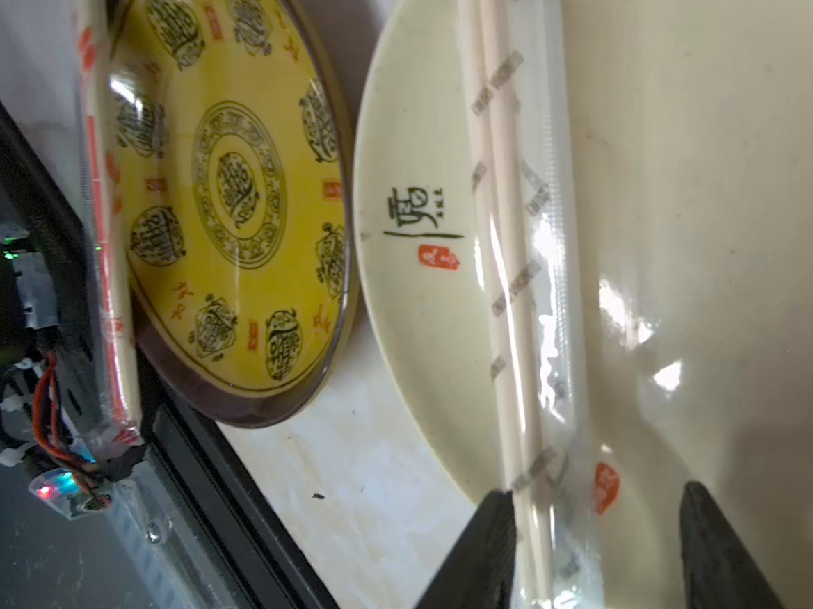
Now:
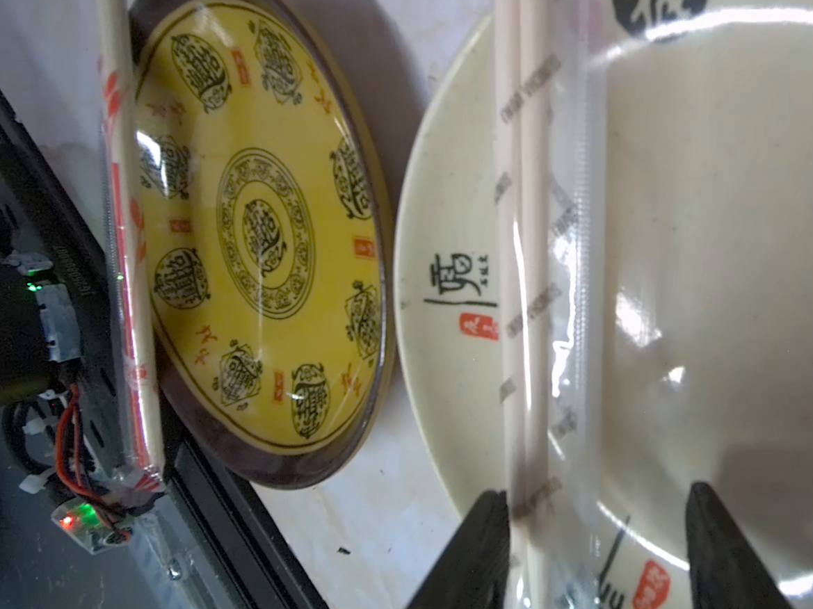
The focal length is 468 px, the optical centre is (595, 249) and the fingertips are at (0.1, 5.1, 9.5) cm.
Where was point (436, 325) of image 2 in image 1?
[396, 257]
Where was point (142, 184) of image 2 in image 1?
[117, 143]
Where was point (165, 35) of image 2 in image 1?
out of view
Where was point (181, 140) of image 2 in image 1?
[156, 98]
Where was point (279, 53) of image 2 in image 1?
[249, 5]
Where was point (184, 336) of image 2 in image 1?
[161, 293]
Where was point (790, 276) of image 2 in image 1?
[707, 174]
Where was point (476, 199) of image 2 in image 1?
[430, 134]
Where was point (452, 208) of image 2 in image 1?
[407, 143]
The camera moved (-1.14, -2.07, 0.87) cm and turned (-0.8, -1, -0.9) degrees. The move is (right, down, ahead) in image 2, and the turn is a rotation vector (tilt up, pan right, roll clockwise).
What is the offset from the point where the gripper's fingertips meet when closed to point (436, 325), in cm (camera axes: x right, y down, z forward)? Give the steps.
Same point in image 1: (396, 257)
Lens distortion: small
Without the rotation = (396, 257) rotated by (0.8, 1, 0.9) degrees = (406, 247)
Parallax in y = 247 − 325 = -78 px
Pixels from centre = 247 − 249 = -2 px
Depth = (focal length × move down − pixels from centre × move ahead) / parallax = (468 × (-2.07) − (-2) × 0.87) / (-78) = (-968.76 − (-1.74)) / (-78) = -967.02 / (-78) = 12.4 cm
Right of the camera = (x − centre x) × depth / focal length = (436 − 595) × 12.4 / 468 = -4.2 cm
Down from the camera = (y − centre y) × depth / focal length = (325 − 249) × 12.4 / 468 = 2.0 cm
From the fingertips = (right, down, depth) − fingertips = (-4.2, 2.0, 12.4) − (0.1, 5.1, 9.5) = (-4.3, -3.1, 2.9) cm
Is that point where the fingertips would close? no
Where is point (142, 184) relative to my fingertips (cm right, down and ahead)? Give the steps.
Same point in image 1: (117, 143)
Lens distortion: small
Without the rotation = (117, 143) rotated by (0.8, 1, 0.9) degrees = (134, 131)
Parallax in y = 131 − 184 = -53 px
Pixels from centre = 131 − 249 = -118 px
Depth = (focal length × move down − pixels from centre × move ahead) / parallax = (468 × (-2.07) − (-118) × 0.87) / (-53) = (-968.76 − (-102.66)) / (-53) = -866.1 / (-53) = 16.3 cm
Right of the camera ≈ -15.8 cm
Down from the camera ≈ -2.1 cm
From the fingertips = (right, down, depth) − fingertips = (-15.8, -2.1, 16.3) − (0.1, 5.1, 9.5) = (-15.9, -7.2, 6.8) cm
Is that point where the fingertips would close? no
